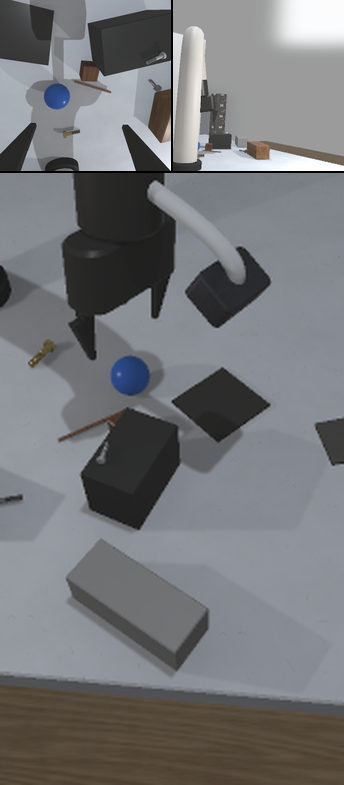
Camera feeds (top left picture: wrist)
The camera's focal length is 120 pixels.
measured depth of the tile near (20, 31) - 147 millimeters
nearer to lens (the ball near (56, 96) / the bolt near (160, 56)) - the bolt
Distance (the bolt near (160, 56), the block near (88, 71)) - 84 millimeters
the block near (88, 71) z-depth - 171 millimeters
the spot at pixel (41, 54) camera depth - 166 millimeters
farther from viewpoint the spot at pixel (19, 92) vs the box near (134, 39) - the spot at pixel (19, 92)
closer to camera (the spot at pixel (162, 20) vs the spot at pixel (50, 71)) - the spot at pixel (162, 20)
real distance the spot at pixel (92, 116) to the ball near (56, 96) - 113 millimeters
